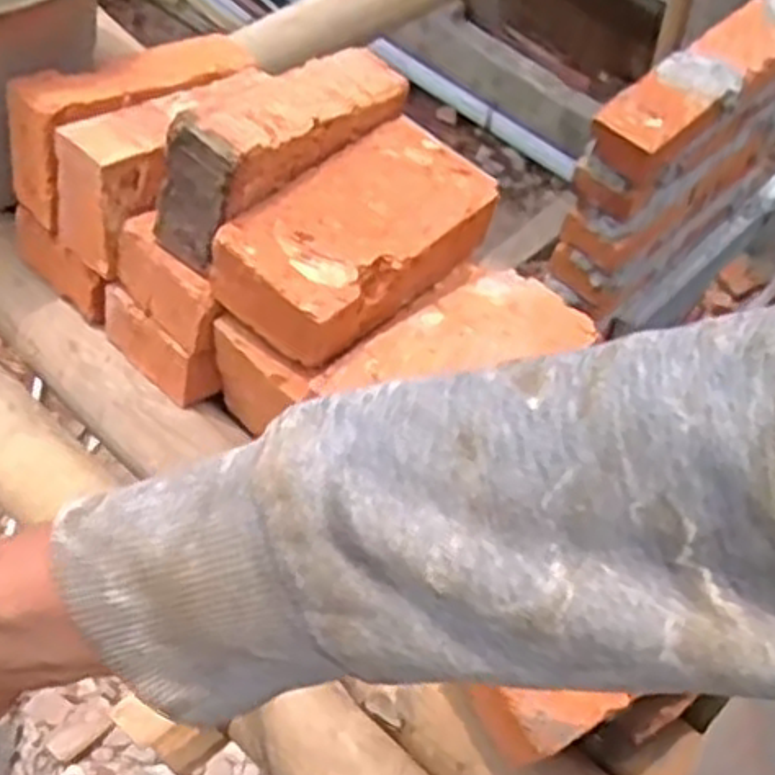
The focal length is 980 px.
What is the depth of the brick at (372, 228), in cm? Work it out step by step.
Edge pixels: (238, 322), (466, 159)
Physical span ≈ 15.4 cm
Span in the image = √((466 − 238)² + (322 − 159)²) = 280 px
Distance from the camera = focal length × physical span ÷ span in the image = 980 × 15.4 ÷ 280 = 53.9 cm
